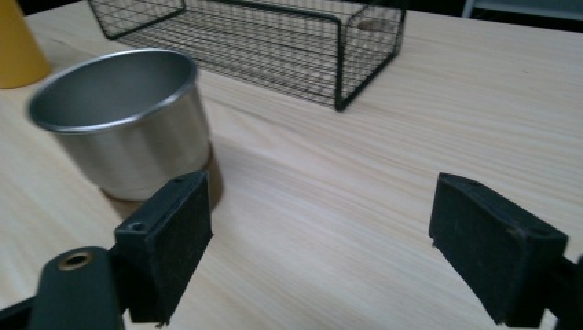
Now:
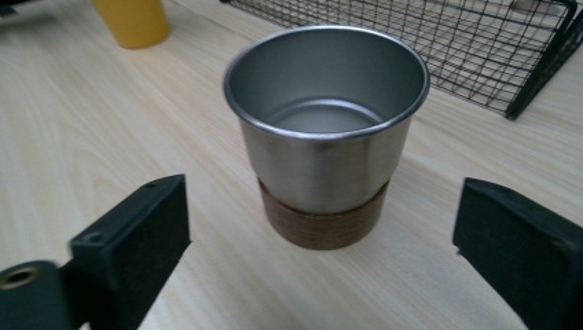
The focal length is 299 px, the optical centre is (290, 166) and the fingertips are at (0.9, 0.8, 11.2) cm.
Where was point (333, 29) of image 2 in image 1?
[131, 53]
